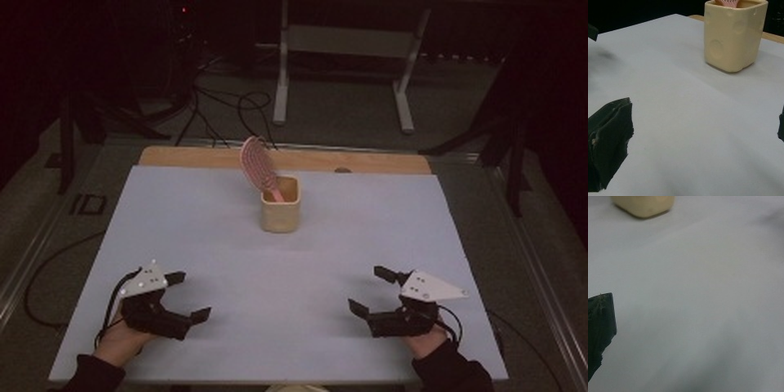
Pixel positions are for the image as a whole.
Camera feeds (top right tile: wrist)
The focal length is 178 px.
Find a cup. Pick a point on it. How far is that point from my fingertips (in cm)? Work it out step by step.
Where the fingertips would meet: pixel (701, 108), depth ≈ 11.2 cm
Cup: pixel (734, 33), depth ≈ 26.9 cm
Forward = object depth − fingertip depth = 26.9 − 11.2 = 15.7 cm
Right of the fingertips ≈ 6.3 cm
Down from the fingertips ≈ -10.4 cm
Straight-line distance = √(forward² + right² + down²) = √(15.7² + 6.3² + (-10.4)²) = 19.9 cm
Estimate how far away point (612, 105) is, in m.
0.08
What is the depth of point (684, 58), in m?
0.38
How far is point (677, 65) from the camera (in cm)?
35.4
